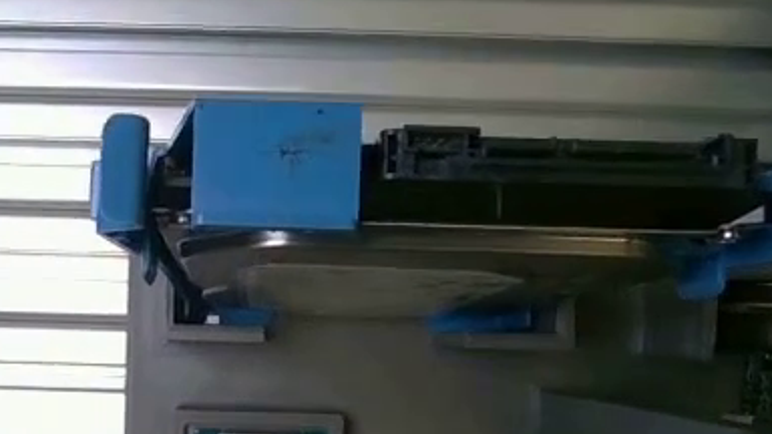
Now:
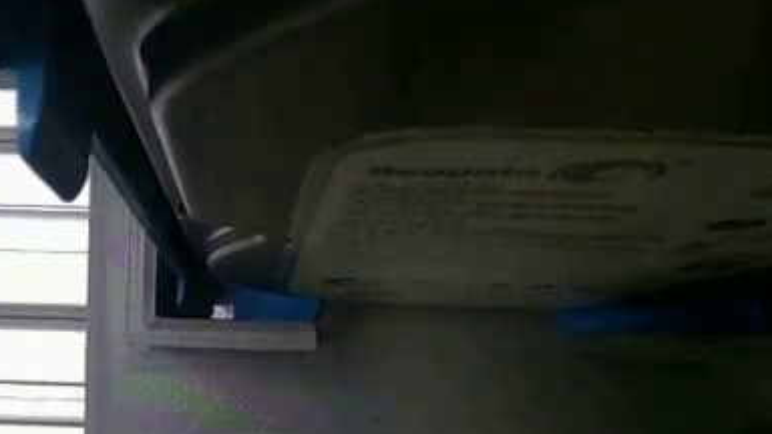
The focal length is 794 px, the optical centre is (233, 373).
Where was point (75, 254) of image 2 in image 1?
[119, 282]
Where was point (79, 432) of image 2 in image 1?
[121, 396]
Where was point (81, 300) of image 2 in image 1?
[124, 312]
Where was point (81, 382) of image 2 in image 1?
[123, 364]
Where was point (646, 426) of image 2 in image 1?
[478, 391]
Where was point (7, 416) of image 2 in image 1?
[74, 386]
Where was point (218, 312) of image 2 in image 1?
[209, 319]
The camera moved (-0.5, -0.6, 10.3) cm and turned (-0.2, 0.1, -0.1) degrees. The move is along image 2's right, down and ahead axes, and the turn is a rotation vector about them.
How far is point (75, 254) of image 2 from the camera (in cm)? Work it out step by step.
Match in image 1: (119, 282)
Lens distortion: small
Corrected for the turn = (119, 282) rotated by (0.2, -0.1, 0.1) degrees = (118, 279)
Shift in x = 118 - 75 = 43 px
Pixels from centre = 118 - 233 = -115 px
Depth = (focal length × move right - pixels from centre × move ahead) / shift = (794 × (-0.5) - (-115) × 10.3) / 43 = (-397 - (-1184.5)) / 43 = 787.5 / 43 = 18.3 cm
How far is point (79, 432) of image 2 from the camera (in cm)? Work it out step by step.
Match in image 1: (121, 396)
Lens distortion: small
Corrected for the turn = (121, 396) rotated by (0.2, -0.1, 0.1) degrees = (120, 393)
Shift in x = 120 - 79 = 41 px
Pixels from centre = 120 - 233 = -113 px
Depth = (focal length × move right - pixels from centre × move ahead) / shift = (794 × (-0.5) - (-113) × 10.3) / 41 = (-397 - (-1163.9)) / 41 = 766.9 / 41 = 18.7 cm
